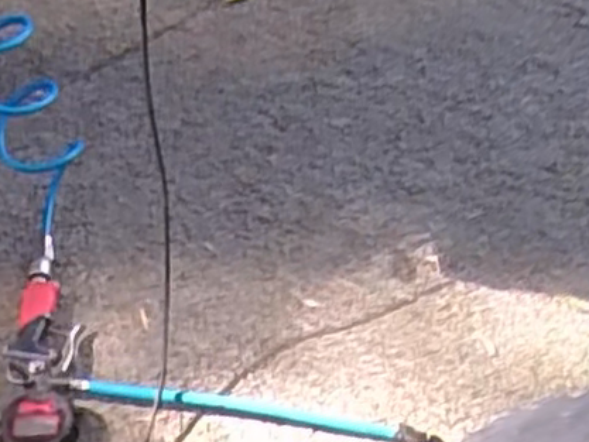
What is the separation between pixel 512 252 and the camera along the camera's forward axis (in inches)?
40.79

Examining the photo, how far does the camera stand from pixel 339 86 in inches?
48.96

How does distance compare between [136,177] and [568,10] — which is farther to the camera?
[568,10]

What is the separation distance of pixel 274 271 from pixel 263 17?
50.3cm

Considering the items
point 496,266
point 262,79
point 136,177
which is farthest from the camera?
point 262,79

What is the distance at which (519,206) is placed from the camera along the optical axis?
108.0 cm

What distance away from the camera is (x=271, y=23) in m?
1.363

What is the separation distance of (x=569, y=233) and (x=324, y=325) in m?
0.301

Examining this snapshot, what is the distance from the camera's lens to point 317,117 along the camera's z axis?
1.205 meters

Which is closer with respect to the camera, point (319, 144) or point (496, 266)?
point (496, 266)

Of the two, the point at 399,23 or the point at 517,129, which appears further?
the point at 399,23

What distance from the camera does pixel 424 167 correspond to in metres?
1.126

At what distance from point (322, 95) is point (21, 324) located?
50.9 centimetres

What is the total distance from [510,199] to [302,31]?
0.412 metres

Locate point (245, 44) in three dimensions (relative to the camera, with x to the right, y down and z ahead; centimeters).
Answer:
(-7.0, -24.8, 132.7)

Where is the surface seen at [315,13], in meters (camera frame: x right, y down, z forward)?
(0.030, -0.297, 1.358)

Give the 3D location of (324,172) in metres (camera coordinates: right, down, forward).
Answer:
(0.035, -0.057, 1.122)

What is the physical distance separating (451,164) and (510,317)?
231 millimetres

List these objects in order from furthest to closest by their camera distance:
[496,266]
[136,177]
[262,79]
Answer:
[262,79] → [136,177] → [496,266]

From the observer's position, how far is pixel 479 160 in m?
1.133

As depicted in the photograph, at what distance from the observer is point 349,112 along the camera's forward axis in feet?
3.972

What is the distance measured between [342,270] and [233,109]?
0.973 ft

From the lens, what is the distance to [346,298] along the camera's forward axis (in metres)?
0.991
